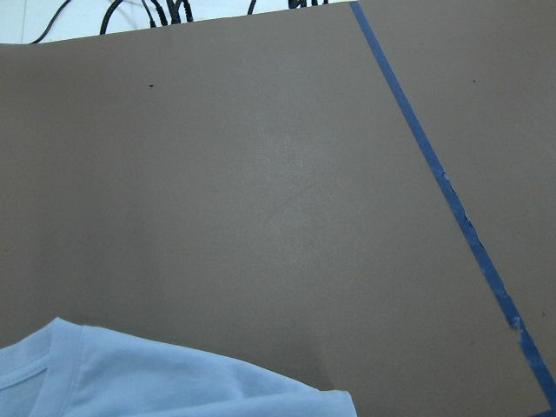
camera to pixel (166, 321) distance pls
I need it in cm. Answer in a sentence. Pixel (166, 321) sits 26.0 cm from the camera.
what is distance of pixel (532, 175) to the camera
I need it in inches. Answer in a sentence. In camera coordinates, pixel (532, 175) has a depth of 12.7 in.
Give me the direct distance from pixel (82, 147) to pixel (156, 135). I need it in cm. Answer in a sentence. Pixel (82, 147) and pixel (156, 135) sit about 5.9 cm from each other.
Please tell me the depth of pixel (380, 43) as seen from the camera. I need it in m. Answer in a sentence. In camera coordinates, pixel (380, 43) has a depth of 0.396 m.
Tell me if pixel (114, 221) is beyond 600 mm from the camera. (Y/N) N
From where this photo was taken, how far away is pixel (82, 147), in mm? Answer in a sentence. The distance between the lens and pixel (82, 147) is 325 mm.
